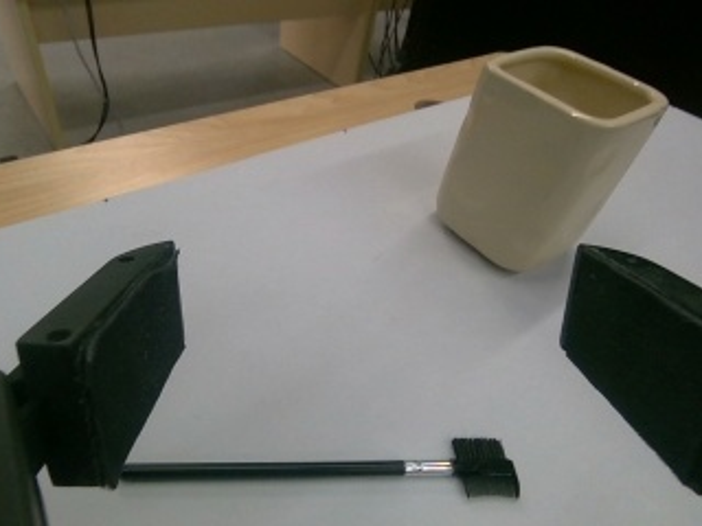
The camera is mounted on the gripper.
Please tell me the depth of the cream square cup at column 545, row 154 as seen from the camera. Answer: 24.8 cm from the camera.
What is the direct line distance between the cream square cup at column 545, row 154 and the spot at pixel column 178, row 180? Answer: I get 22.7 cm.
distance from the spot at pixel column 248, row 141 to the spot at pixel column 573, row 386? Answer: Best guess: 30.7 cm.
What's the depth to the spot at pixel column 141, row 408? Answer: 7.9 cm from the camera.
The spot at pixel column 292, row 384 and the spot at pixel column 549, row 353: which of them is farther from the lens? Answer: The spot at pixel column 549, row 353 is the more distant one.
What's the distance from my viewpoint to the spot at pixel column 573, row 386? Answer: 25.2 cm, roughly.
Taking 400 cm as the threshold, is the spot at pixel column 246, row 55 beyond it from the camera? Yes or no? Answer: No
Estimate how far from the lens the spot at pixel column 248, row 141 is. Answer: Estimated at 40.8 cm.
